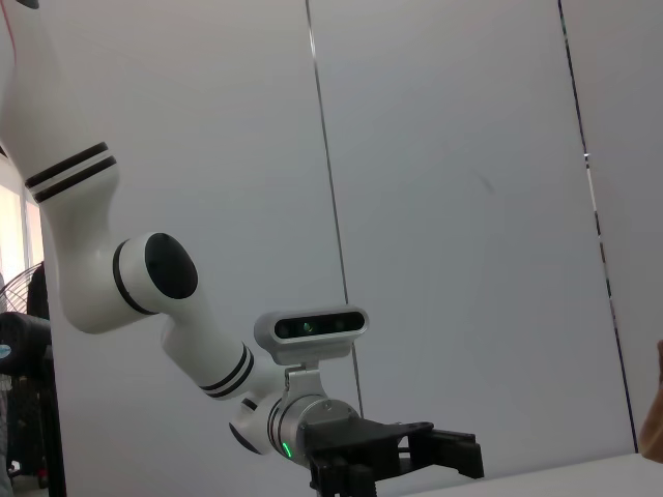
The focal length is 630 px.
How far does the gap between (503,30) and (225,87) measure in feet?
1.408

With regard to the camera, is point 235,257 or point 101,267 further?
point 235,257

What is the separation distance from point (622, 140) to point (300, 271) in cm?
48.7

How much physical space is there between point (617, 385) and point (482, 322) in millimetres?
225

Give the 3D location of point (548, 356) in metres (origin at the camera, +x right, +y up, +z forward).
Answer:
(0.310, -0.158, 0.932)

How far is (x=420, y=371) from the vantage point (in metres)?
0.904

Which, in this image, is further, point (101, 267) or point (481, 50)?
point (481, 50)

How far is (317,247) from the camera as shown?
0.899 metres

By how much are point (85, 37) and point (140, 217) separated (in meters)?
0.264

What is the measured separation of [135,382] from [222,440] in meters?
0.140

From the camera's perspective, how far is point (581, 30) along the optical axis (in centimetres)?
93.2

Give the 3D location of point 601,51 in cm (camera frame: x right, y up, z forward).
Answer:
(37.4, 28.3, 90.2)

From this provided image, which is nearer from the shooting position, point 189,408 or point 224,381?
point 224,381

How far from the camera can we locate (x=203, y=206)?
2.899 ft

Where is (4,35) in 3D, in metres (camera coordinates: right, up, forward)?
(-0.229, 0.147, 0.433)

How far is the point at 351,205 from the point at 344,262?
8.4 cm

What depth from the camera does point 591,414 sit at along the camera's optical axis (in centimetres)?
93.5

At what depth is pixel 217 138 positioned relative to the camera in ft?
2.933

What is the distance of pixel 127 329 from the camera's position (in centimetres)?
85.1

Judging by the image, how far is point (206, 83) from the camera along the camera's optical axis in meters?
0.899

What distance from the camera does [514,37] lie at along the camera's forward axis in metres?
0.961
